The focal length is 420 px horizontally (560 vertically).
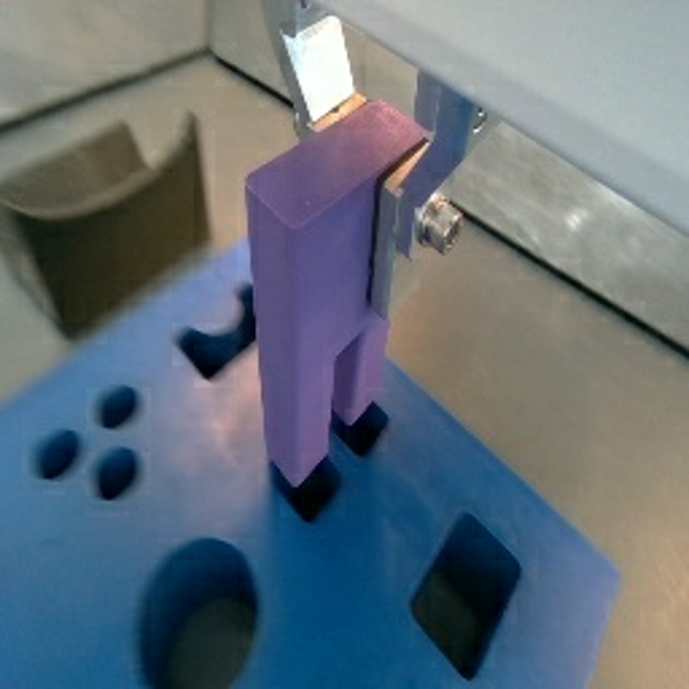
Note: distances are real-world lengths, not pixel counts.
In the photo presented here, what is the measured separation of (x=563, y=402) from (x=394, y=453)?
15.3cm

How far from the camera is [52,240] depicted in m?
0.24

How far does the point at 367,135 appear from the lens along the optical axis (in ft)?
0.40

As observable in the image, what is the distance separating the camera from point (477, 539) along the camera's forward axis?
18.0 cm

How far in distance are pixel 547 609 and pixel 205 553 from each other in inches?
5.27

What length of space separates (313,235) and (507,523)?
12.8 centimetres

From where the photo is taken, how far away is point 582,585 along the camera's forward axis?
0.540 feet

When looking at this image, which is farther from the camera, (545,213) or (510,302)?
(545,213)

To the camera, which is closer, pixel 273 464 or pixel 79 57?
pixel 273 464

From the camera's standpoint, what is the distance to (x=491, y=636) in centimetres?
16.1

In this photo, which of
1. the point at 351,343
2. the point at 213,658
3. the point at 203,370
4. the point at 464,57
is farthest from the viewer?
the point at 203,370

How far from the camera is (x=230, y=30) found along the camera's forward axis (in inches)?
19.67

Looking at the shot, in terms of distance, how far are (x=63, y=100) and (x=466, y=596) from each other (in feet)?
1.68

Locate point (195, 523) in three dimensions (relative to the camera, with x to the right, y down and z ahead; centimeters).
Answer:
(-5.6, 5.2, 16.6)

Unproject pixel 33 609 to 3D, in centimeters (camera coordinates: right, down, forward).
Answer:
(-10.6, 6.9, 14.6)

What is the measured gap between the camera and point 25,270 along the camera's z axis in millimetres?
285

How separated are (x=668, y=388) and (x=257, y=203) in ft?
1.03

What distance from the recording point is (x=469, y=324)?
1.014 ft

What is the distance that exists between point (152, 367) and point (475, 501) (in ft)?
0.52

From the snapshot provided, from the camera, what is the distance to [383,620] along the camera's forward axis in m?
0.15

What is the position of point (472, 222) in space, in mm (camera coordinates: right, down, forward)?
(122, -85, 378)

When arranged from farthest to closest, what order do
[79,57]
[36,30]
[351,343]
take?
[79,57] > [36,30] > [351,343]

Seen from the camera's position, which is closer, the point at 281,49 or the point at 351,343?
the point at 281,49
